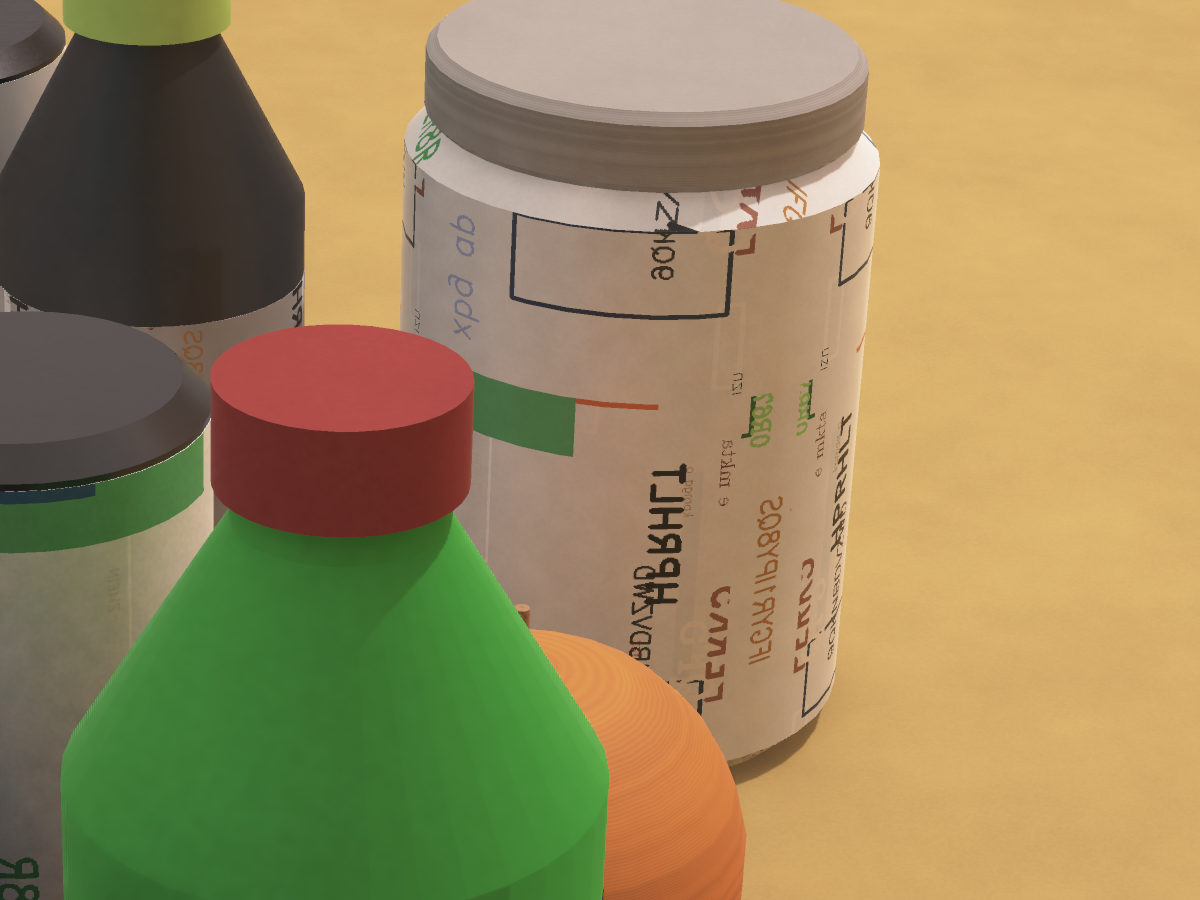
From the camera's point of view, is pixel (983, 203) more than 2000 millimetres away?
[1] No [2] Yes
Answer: 1
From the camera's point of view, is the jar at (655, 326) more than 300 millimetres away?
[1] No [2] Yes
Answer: 2
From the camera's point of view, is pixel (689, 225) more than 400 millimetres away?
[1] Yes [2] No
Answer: 1
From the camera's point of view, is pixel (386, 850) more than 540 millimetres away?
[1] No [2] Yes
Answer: 1
